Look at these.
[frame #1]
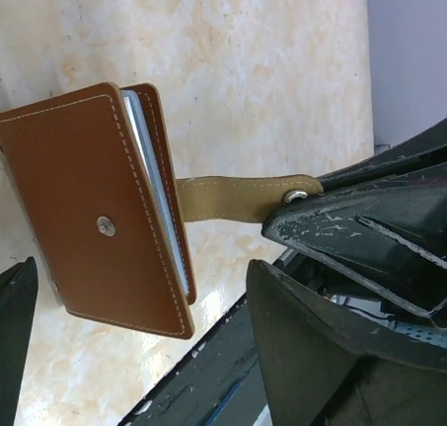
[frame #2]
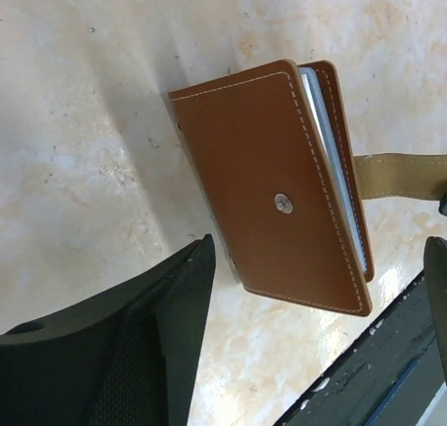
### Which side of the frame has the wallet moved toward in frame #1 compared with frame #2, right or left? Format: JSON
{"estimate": "left"}

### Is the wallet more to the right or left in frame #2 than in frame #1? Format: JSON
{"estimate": "right"}

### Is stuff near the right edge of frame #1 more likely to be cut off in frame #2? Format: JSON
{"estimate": "yes"}

